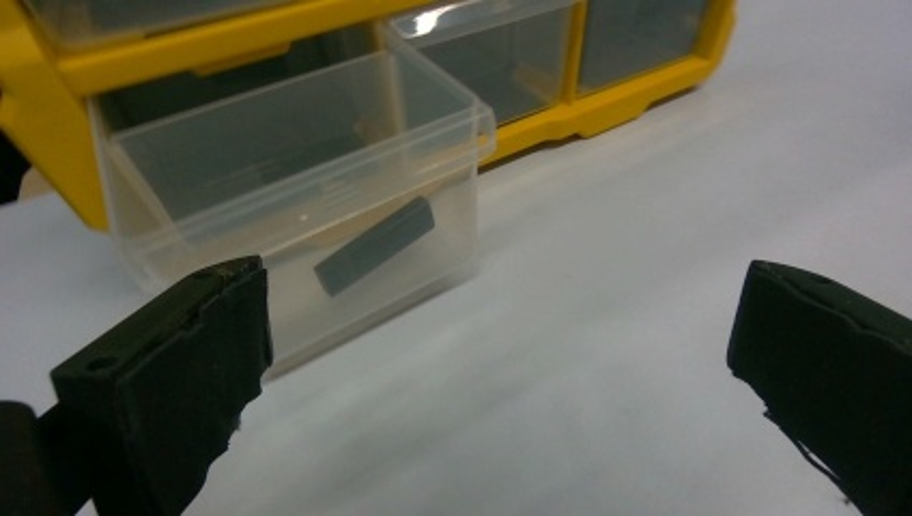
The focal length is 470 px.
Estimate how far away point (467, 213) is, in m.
0.198
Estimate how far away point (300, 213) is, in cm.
14.4
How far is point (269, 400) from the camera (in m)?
0.198
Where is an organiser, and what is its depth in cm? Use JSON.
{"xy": [312, 205], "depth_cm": 14.5}
